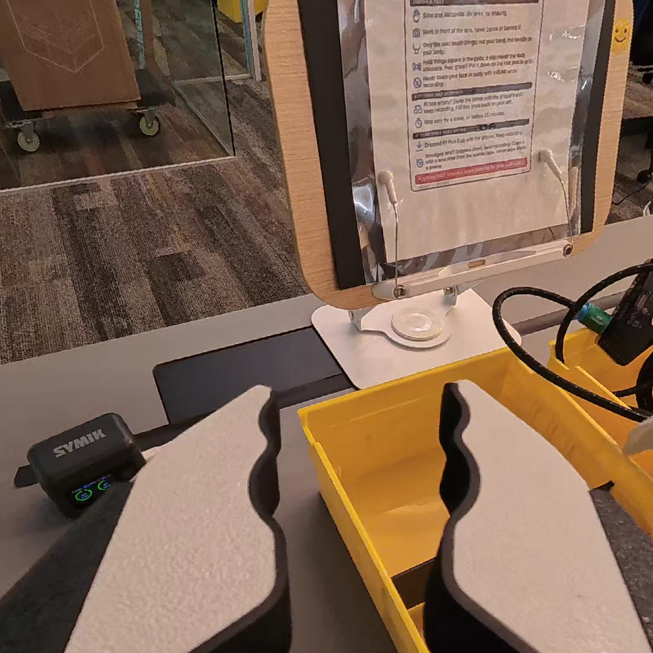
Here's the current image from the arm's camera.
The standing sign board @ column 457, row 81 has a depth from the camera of 43.8 cm.
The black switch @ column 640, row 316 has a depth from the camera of 45.8 cm.
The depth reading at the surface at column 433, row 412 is 44.6 cm.
